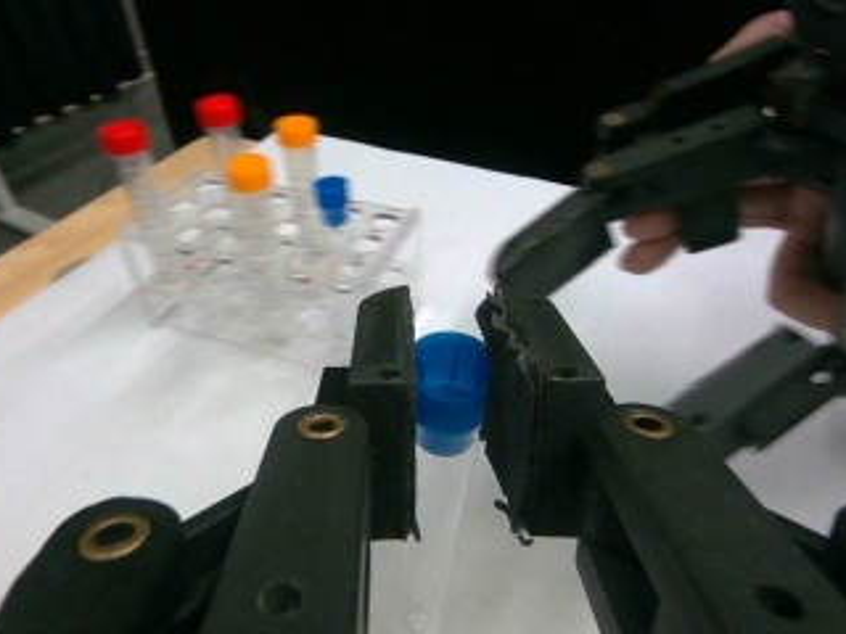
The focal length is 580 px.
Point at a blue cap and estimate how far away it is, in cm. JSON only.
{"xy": [453, 360], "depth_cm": 9.1}
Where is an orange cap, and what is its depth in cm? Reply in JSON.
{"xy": [297, 125], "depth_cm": 30.4}
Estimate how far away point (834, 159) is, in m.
0.152
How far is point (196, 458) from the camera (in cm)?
29.2
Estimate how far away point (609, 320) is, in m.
0.363
